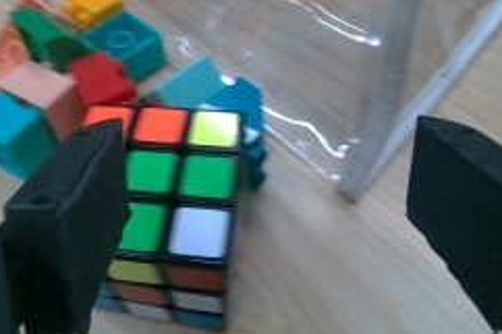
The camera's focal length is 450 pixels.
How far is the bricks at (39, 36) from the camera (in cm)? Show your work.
True size ≈ 3.6 cm
Endpoints: (10, 18), (75, 59)
Size in the image = √((75 - 10)² + (59 - 18)²) = 77 px
Depth = focal length × true size / size in the image = 450 × 3.6 / 77 = 21.0 cm
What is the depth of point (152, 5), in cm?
29.1
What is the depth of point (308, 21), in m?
0.275
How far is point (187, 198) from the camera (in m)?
0.137
